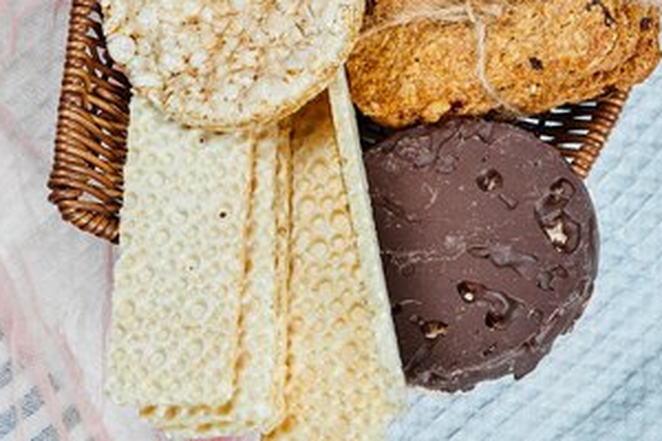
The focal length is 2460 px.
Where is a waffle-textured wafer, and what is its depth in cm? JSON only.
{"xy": [362, 219], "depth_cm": 78.6}
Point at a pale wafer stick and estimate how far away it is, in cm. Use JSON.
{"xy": [179, 263], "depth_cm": 80.6}
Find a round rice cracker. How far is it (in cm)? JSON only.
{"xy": [235, 1], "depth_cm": 80.6}
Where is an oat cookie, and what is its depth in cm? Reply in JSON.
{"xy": [513, 34], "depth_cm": 78.5}
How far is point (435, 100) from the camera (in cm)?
80.1
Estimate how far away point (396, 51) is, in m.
0.804
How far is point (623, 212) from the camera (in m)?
0.975
